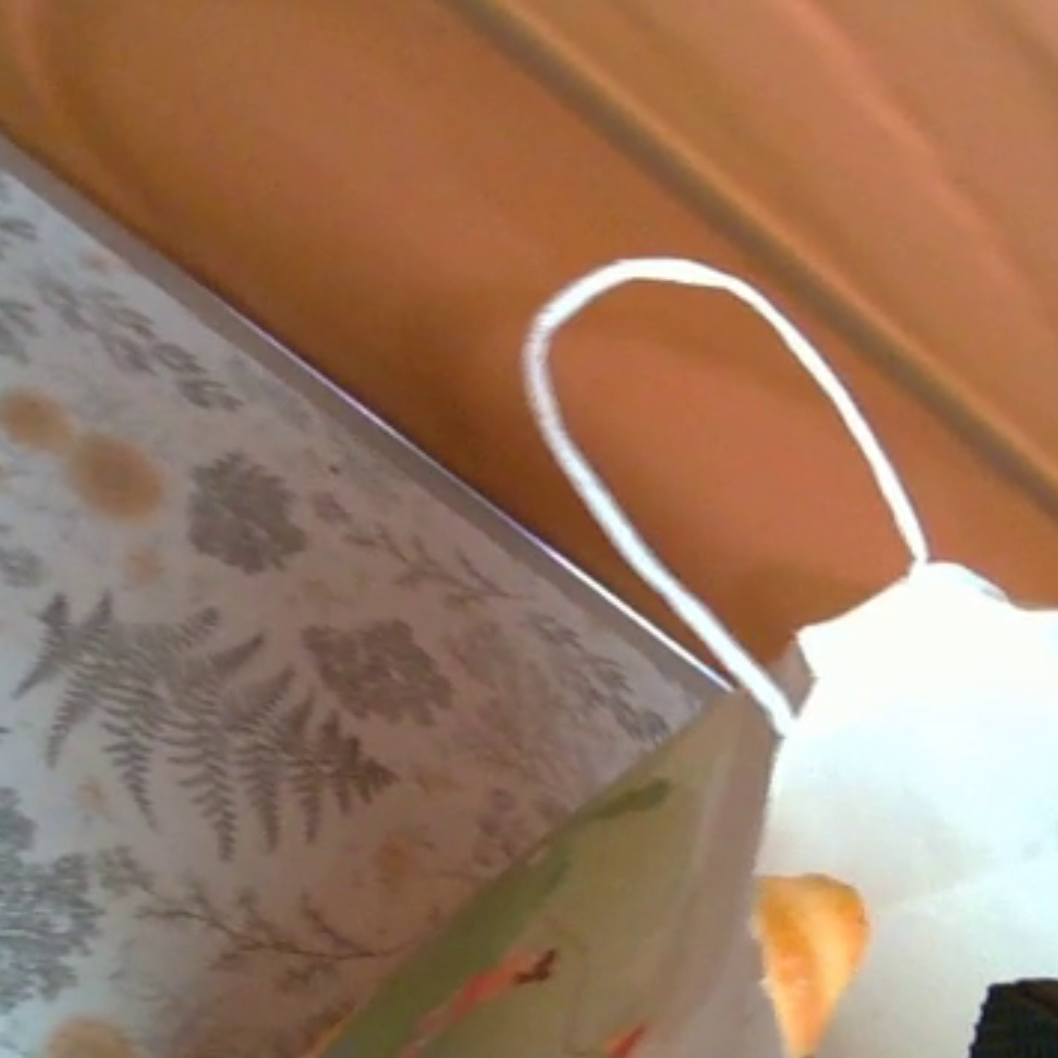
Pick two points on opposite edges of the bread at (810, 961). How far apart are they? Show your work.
Actual span ≈ 4.3 cm
Edge pixels: (810, 874), (810, 1050)
Span in the image = 1050 - 874 = 176 px
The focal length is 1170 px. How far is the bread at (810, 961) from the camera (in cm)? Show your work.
Distance = focal length * actual span / span in the image = 1170 * 4.3 / 176 = 28.6 cm
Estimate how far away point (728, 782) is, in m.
0.26
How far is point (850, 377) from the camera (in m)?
0.52
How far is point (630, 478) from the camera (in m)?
0.59
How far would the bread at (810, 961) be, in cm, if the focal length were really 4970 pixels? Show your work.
Distance = focal length * actual span / span in the image = 4970 * 4.3 / 176 = 121.4 cm
